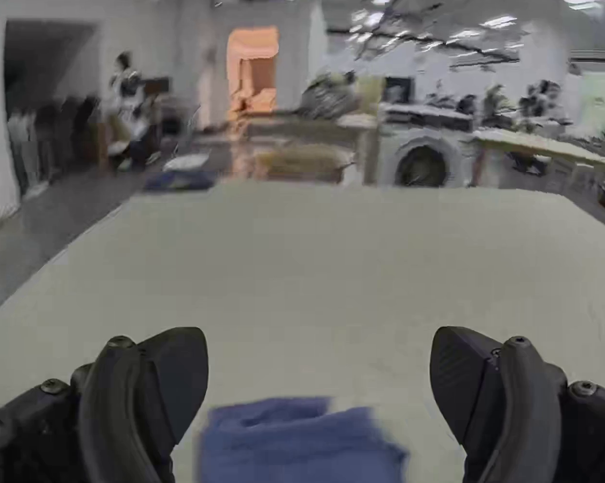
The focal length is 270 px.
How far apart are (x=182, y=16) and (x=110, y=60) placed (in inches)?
84.88

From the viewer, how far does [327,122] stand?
5.223ft

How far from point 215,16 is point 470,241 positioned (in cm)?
713.7

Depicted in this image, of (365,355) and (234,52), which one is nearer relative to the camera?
(365,355)

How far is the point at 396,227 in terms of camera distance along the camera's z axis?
799 mm

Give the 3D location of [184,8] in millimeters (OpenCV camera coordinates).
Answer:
(-2726, -4986, 4173)

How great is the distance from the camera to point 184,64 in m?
4.871

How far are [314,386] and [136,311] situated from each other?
14.31 inches

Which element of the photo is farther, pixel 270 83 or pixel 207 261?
pixel 270 83

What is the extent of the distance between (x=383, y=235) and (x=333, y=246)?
0.157 metres

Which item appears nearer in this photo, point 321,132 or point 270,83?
point 321,132

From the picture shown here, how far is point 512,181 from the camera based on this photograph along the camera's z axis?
3.260 m

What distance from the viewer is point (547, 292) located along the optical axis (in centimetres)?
49.4

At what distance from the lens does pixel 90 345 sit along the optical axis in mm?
387

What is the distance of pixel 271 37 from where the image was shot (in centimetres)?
515.8

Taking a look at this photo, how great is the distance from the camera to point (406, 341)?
44.7 cm

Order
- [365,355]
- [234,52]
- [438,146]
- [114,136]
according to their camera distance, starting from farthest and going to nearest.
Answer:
[234,52] > [114,136] > [438,146] > [365,355]

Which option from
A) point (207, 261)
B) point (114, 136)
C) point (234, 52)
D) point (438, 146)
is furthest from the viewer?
point (234, 52)

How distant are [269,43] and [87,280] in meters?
6.674

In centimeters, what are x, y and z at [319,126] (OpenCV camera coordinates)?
(10.0, -70.1, 157.4)

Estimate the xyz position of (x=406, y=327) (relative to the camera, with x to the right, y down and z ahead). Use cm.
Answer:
(18.8, 16.4, 47.3)

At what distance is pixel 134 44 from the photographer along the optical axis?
3728 millimetres

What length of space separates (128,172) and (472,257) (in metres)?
4.034
